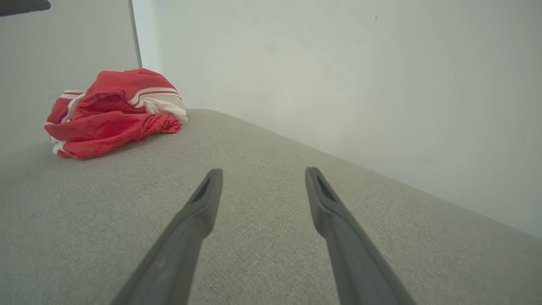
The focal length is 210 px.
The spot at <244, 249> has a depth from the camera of 18.8 cm.
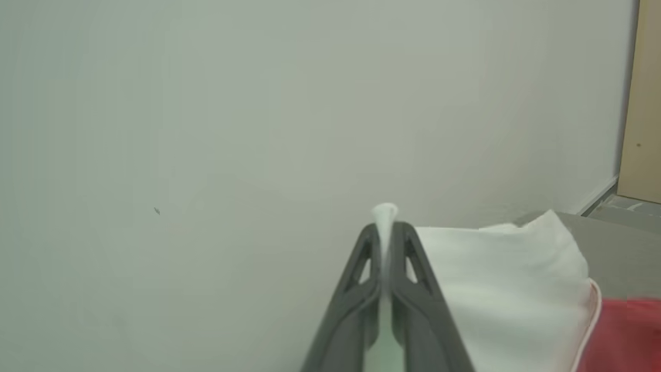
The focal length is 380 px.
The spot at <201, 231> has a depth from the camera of 51.0 cm.
